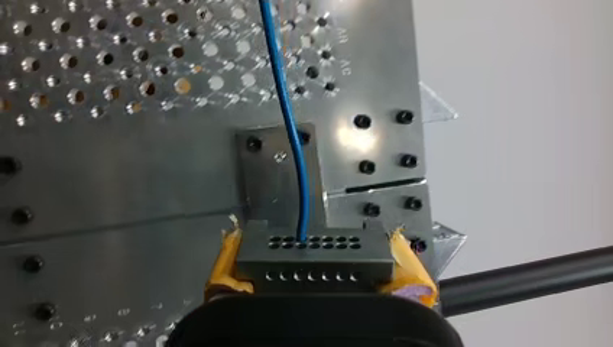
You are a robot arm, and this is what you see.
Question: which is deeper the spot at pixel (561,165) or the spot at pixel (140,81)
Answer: the spot at pixel (561,165)

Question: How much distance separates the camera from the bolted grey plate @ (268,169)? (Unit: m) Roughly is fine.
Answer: 0.27 m

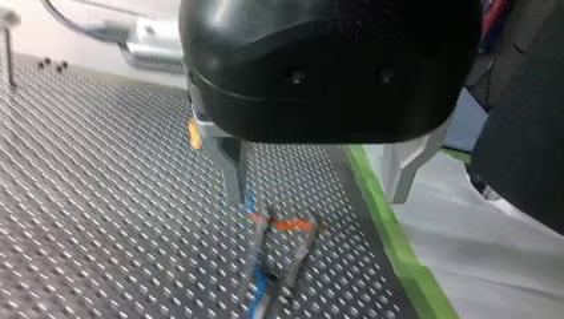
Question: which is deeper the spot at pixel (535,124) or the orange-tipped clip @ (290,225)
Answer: the spot at pixel (535,124)

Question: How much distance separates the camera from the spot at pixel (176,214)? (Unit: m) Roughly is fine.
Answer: 0.46 m

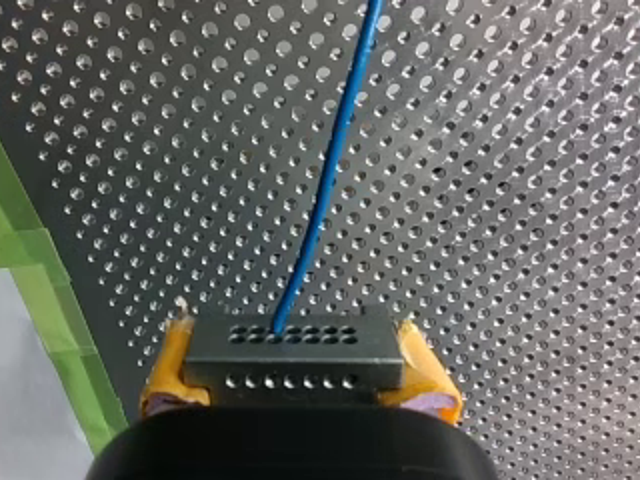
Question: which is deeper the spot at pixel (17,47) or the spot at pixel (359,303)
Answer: the spot at pixel (359,303)

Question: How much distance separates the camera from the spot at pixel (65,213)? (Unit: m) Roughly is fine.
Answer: 0.41 m

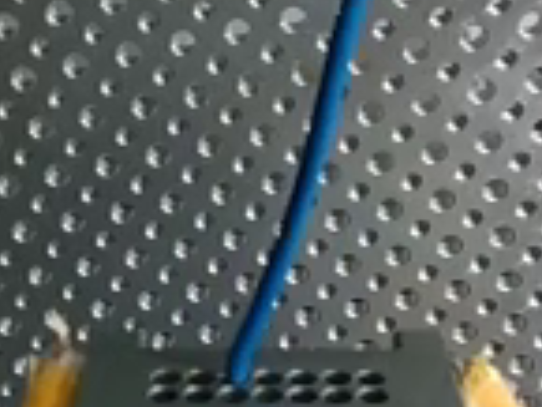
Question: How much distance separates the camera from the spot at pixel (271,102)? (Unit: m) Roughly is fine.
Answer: 0.41 m

